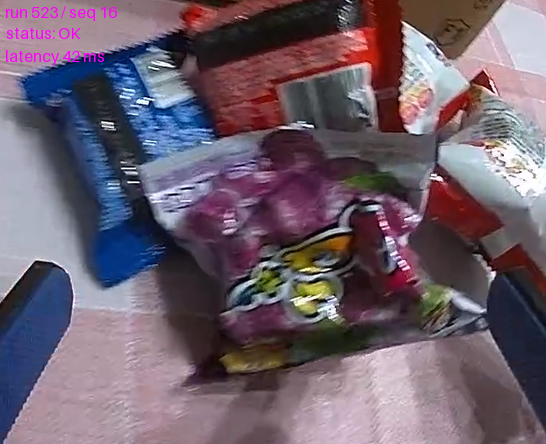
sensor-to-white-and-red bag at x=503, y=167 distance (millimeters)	196
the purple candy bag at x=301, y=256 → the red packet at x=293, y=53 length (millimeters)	73
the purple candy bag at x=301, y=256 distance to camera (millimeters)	163
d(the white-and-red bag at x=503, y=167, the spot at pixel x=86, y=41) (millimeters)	205
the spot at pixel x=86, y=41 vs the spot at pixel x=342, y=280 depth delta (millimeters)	67
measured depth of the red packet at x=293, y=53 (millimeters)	176
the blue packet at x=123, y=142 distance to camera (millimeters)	177
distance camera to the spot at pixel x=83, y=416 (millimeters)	160
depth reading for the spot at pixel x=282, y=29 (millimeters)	175
